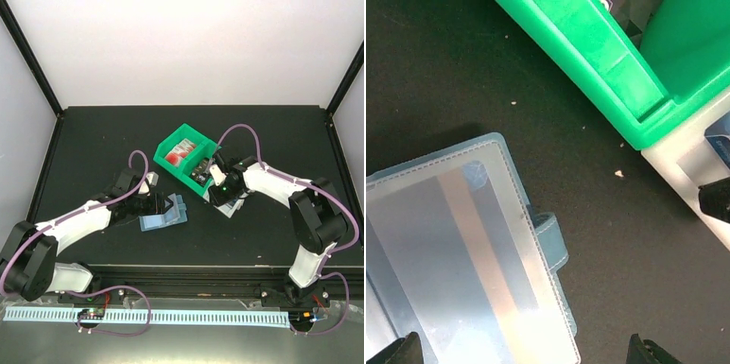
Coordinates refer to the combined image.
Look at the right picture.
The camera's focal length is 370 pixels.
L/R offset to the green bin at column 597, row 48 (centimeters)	right 3.0
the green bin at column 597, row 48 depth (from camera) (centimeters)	15.5
